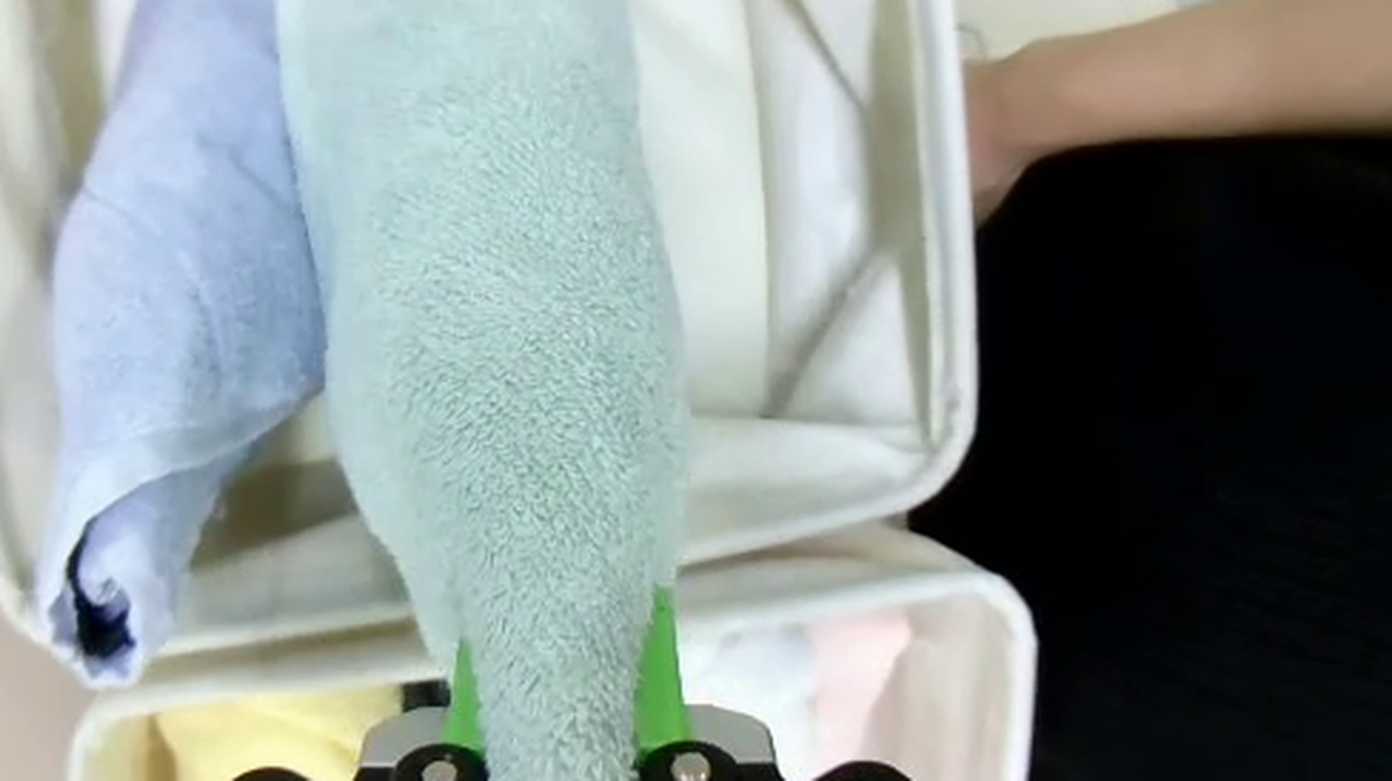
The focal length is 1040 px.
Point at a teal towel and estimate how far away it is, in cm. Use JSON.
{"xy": [503, 371], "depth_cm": 13.7}
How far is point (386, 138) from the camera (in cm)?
16.6
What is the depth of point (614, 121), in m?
0.17
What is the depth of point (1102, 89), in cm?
38.8
